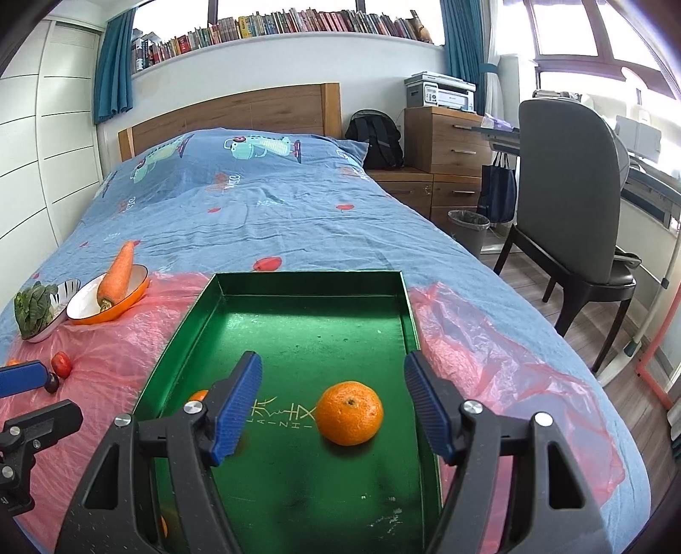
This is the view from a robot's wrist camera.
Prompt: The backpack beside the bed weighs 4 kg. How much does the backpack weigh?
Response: 4 kg

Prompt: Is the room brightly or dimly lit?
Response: Brightly lit

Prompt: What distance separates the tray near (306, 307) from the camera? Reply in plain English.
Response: About 28.5 centimeters.

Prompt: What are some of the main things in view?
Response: Bed, tray, orange fruit, carrot, bowls, chair, drawers, backpack, printer, books, curtains

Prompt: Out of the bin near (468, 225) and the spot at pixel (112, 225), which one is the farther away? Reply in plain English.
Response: Probably the bin near (468, 225).

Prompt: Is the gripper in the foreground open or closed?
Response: Open

